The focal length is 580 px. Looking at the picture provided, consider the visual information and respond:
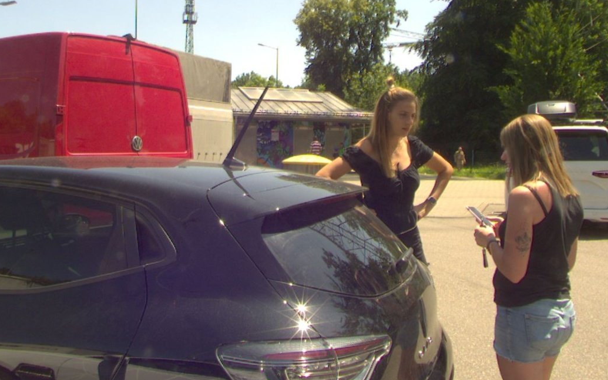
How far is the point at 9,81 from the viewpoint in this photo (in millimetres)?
4957

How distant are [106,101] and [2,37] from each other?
1.19 meters

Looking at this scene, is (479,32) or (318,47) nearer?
(479,32)

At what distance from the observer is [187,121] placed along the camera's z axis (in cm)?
606

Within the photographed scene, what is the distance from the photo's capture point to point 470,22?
2041 inches

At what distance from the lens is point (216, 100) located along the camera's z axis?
9.08 m

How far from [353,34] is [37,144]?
201 ft

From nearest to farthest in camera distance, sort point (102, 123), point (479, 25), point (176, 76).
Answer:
point (102, 123), point (176, 76), point (479, 25)

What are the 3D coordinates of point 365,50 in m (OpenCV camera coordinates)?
(6.76, -15.16, 65.26)

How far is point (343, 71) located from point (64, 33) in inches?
2428

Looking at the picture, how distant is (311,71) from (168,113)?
59938 millimetres

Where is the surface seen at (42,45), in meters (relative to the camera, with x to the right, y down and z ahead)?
(-2.30, -1.22, 4.78)

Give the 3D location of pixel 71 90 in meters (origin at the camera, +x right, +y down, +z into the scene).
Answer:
(-2.01, -0.82, 4.75)

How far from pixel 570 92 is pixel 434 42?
22752 mm

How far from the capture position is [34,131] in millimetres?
4723

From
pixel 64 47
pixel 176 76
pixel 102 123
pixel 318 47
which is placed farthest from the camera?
pixel 318 47

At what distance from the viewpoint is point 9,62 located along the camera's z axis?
195 inches

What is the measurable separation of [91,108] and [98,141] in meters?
0.29

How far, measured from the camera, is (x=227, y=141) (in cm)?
935

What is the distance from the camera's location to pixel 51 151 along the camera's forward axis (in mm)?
4637

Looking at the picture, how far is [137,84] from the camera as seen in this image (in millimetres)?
5369

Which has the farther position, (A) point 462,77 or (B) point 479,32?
(B) point 479,32

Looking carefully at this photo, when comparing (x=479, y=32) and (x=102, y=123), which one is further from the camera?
(x=479, y=32)
